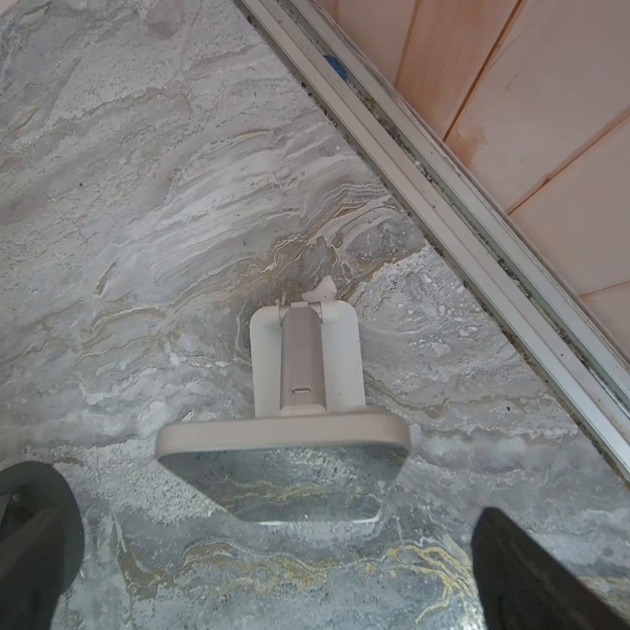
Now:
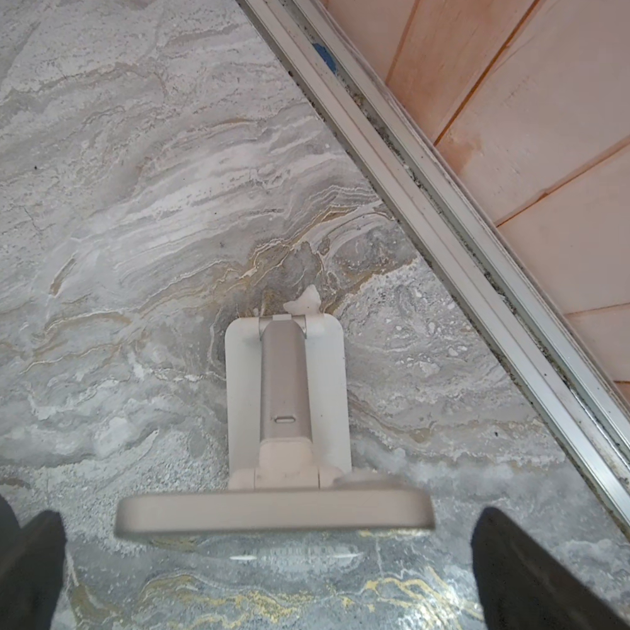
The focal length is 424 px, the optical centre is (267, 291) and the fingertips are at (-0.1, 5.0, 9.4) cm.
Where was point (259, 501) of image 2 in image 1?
[268, 426]
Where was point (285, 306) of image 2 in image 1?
[303, 296]
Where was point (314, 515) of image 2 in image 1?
[315, 433]
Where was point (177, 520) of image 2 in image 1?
[203, 443]
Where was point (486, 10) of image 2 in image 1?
[476, 13]
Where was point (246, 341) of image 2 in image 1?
[268, 327]
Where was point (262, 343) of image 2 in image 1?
[282, 328]
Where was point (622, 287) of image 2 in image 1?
[628, 264]
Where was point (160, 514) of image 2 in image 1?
[188, 438]
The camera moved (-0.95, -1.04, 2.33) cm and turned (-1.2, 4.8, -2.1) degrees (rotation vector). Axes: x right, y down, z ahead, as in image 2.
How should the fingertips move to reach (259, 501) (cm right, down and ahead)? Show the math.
Match in image 1: (268, 426)
Lens distortion: small
Without the rotation = (268, 426) rotated by (1.2, -4.8, 2.1) degrees = (228, 416)
Disparity in y = 416 − 501 = -85 px
Pixels from centre = 416 − 291 = 125 px
Depth = (focal length × move down − pixels from centre × move ahead) / disparity = (424 × (-1.04) − 125 × 2.33) / (-85) = (-440.96 − 291.25) / (-85) = -732.21 / (-85) = 8.6 cm
Right of the camera ≈ -0.2 cm
Down from the camera ≈ 4.0 cm
Offset = (right, down, depth) − fingertips = (-0.2, 4.0, 8.6) − (-0.1, 5.0, 9.4) = (-0.1, -1.0, -0.8) cm
Between the fingers? maybe
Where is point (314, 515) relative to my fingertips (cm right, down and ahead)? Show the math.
Match in image 1: (315, 433)
Lens distortion: small
Without the rotation = (315, 433) rotated by (1.2, -4.8, 2.1) degrees = (274, 423)
Disparity in y = 423 − 515 = -92 px
Pixels from centre = 423 − 291 = 132 px
Depth = (focal length × move down − pixels from centre × move ahead) / disparity = (424 × (-1.04) − 132 × 2.33) / (-92) = (-440.96 − 307.56) / (-92) = -748.52 / (-92) = 8.1 cm
Right of the camera ≈ 0.9 cm
Down from the camera ≈ 4.0 cm
Offset = (right, down, depth) − fingertips = (0.9, 4.0, 8.1) − (-0.1, 5.0, 9.4) = (1.0, -1.0, -1.3) cm
Between the fingers? maybe
